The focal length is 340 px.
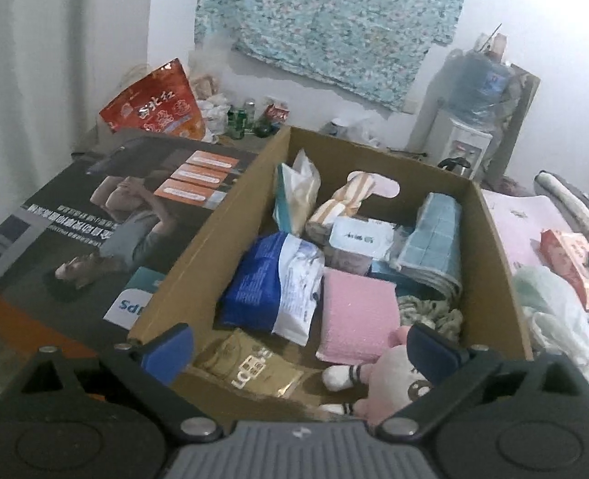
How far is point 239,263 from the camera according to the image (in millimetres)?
362

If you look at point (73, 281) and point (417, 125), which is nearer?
point (73, 281)

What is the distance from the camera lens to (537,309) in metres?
0.286

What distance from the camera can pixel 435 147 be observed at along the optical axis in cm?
171.9

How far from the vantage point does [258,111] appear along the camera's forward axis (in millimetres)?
1816

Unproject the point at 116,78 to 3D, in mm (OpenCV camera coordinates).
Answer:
(-747, -677, 1183)

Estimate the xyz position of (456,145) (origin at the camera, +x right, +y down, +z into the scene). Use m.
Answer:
(0.843, -0.497, 1.599)

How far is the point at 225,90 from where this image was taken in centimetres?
174.8

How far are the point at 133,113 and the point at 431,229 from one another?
48.50 inches

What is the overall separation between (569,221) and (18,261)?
3.609 ft

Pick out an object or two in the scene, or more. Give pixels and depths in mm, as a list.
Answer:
- large printed dark carton [82,228]: 457 mm
- crumpled translucent greenish plastic bag [553,301]: 279 mm
- striped orange-and-white cloth [345,203]: 438 mm
- pink-and-red soft tissue packet [574,272]: 454 mm
- gold foil sachet [251,370]: 265 mm
- open brown cardboard box [487,263]: 325 mm

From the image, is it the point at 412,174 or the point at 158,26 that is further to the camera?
the point at 158,26

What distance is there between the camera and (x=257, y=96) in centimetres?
177.1

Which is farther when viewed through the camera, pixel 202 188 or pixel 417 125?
pixel 417 125

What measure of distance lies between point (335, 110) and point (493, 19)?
1068mm

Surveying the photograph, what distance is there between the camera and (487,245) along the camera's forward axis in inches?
13.30

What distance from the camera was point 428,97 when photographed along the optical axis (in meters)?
1.683

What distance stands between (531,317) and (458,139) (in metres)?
1.562
